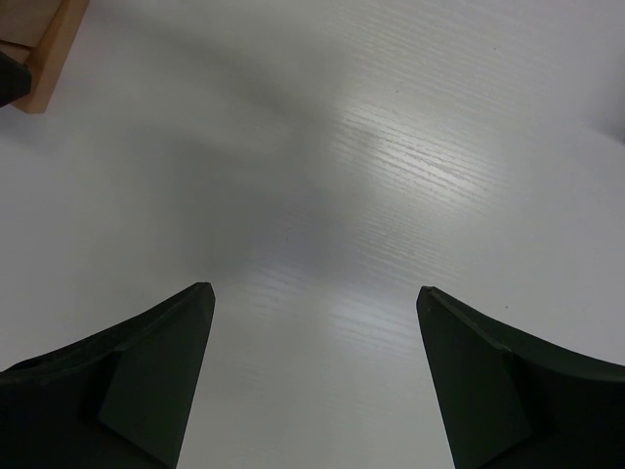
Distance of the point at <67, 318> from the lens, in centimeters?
Roughly 24.9 centimeters from the viewpoint.
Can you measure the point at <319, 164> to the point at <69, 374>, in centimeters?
The distance is about 17.4 centimeters.
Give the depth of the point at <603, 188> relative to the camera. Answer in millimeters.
Approximately 225 millimeters.
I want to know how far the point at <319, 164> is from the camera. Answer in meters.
I'd estimate 0.220 meters.
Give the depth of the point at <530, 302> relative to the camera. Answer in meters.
About 0.248 meters.
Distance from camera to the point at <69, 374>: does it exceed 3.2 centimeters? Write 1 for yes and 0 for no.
1
